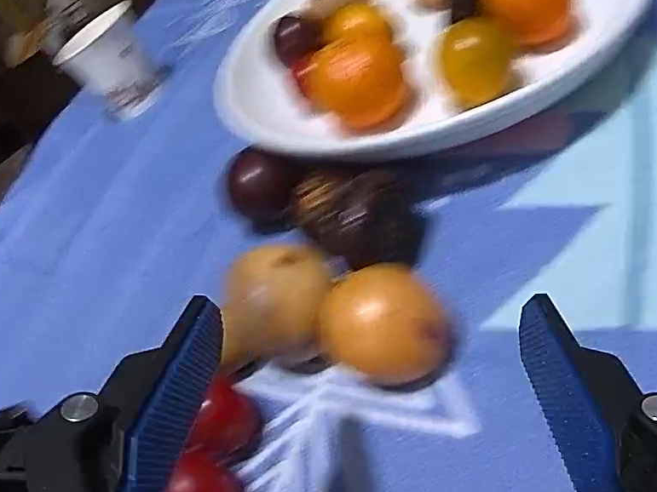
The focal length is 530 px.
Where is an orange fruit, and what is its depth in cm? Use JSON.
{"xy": [358, 82], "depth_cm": 23.1}
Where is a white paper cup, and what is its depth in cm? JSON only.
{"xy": [102, 54], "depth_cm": 38.2}
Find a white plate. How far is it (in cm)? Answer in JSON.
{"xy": [258, 100], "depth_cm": 29.7}
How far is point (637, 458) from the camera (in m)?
0.07
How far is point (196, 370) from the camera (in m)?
0.10
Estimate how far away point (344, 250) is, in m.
0.18
